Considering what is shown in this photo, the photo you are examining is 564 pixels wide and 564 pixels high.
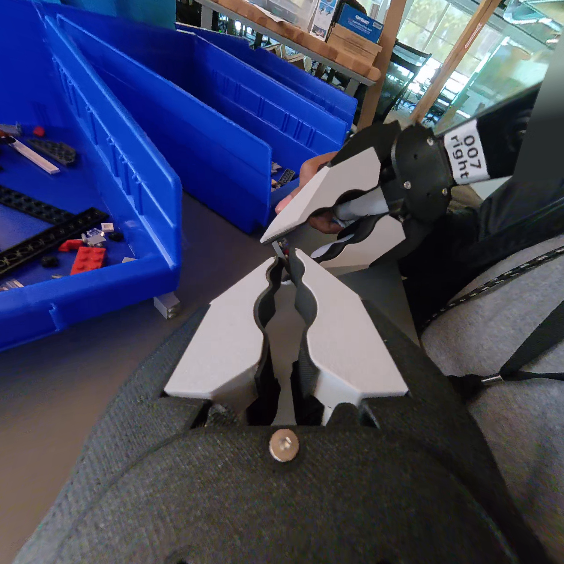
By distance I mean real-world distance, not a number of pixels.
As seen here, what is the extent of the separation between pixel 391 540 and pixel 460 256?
1.115 ft

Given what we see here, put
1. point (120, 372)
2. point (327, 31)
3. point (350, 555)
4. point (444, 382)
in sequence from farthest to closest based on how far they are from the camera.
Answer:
point (327, 31), point (120, 372), point (444, 382), point (350, 555)

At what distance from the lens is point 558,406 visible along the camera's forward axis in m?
0.157

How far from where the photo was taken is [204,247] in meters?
0.244

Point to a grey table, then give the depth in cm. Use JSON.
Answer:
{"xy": [220, 274], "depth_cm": 23.0}

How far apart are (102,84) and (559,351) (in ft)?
1.191

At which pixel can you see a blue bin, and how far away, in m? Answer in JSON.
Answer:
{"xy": [98, 287], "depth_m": 0.131}

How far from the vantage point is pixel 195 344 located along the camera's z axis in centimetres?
7.8

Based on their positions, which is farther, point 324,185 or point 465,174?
point 465,174

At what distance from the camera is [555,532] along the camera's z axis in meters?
0.139

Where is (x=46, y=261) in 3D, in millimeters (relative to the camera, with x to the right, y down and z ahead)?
(-169, -15, 173)

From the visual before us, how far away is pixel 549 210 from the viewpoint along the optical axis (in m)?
0.220

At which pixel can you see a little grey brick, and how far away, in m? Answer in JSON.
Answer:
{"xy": [167, 305], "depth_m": 0.176}

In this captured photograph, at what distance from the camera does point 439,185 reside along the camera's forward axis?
18.9 centimetres

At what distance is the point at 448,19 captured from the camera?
4.573 metres

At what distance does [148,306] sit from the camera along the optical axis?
0.187 metres

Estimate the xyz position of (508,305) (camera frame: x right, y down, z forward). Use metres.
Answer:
(0.195, 0.020, 0.207)

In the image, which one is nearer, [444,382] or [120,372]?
[444,382]

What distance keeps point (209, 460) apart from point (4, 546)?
137mm

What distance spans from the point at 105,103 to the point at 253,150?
0.104m
